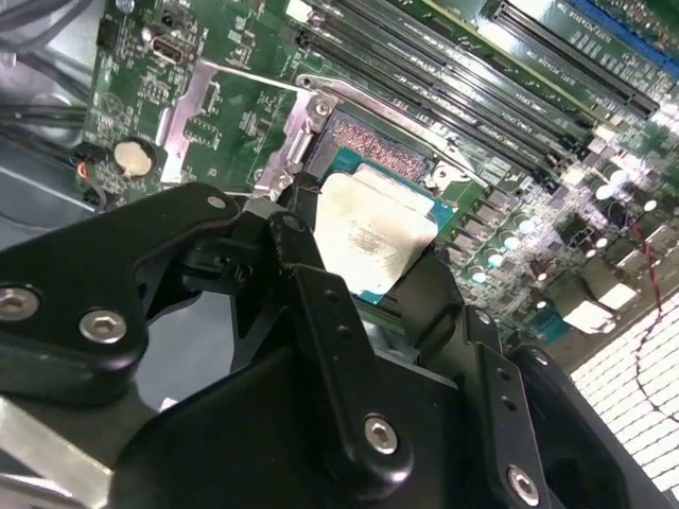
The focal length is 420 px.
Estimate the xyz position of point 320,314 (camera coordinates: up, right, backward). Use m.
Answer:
(-0.012, -0.003, -0.079)

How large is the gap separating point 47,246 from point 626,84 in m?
0.225

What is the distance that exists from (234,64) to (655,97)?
0.199 meters

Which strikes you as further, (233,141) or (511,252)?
(511,252)

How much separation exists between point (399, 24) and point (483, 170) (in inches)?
3.32

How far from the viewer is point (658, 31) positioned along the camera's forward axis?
156 millimetres

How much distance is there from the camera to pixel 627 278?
0.748 feet

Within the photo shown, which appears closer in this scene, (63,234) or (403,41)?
(63,234)

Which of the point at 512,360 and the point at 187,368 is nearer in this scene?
the point at 512,360

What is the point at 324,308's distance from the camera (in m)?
0.081

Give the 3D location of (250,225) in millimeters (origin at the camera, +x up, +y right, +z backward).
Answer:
(7, -23, -112)

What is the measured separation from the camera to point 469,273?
0.255 meters

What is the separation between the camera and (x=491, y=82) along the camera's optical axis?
0.640 ft

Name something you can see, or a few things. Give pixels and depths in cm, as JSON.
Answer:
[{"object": "cpu", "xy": [377, 239], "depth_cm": 14.6}]

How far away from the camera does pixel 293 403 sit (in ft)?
0.225

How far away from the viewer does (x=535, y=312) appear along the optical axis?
0.893 feet

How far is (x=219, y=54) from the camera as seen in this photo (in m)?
0.199

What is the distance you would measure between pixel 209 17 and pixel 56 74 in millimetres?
99
